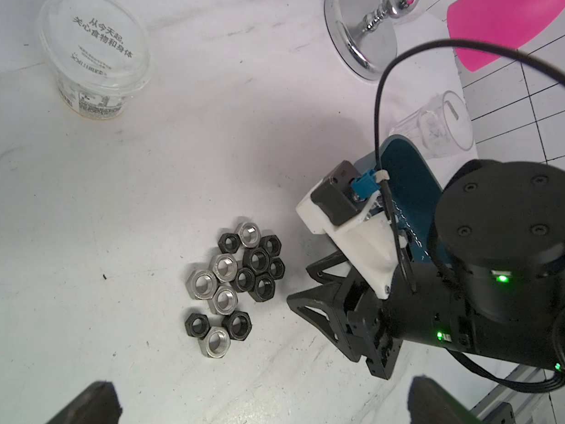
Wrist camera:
(1) Can you tell me the distance from the gripper's fingers to the silver nut located at column 203, row 281? Report lengths in inches. Leave out the unit.
Solution: 7.2
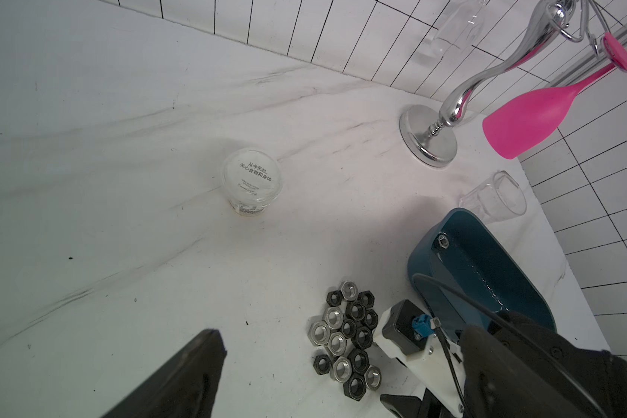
(2) Can you tell me the distance from the gripper's fingers to the small jar located at column 251, row 169? Report lengths in inches. Leave out the unit.
Solution: 9.3
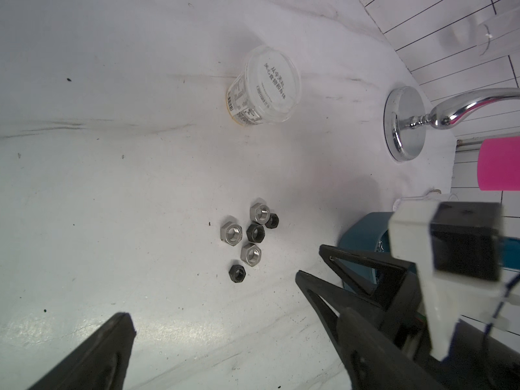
(3) Can you tell me the distance from the gripper's fingers to the silver nut located at column 232, row 229? Report lengths in inches. Leave out the unit.
Solution: 6.8
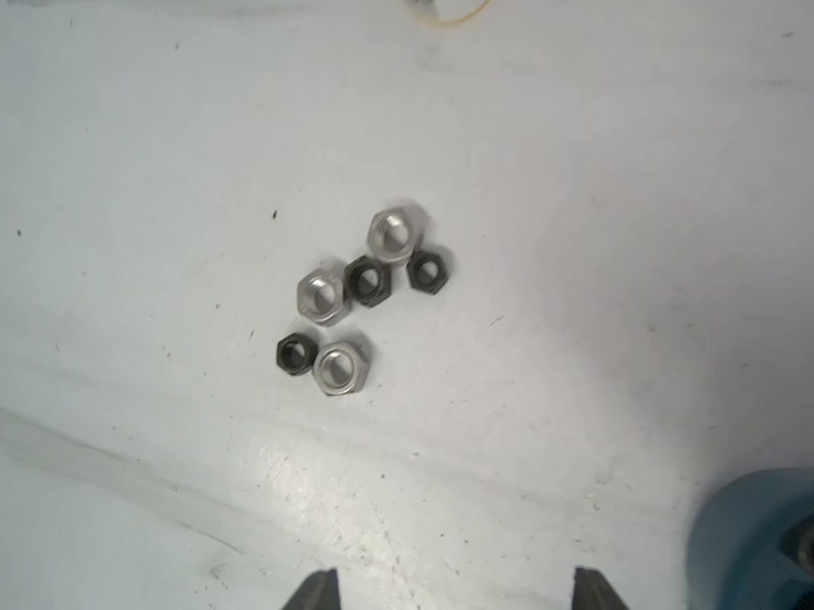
(4) Can you tell me the distance from the gripper's fingers to the black nut located at column 364, row 272? Report lengths in inches. Leave out the unit.
Solution: 6.4
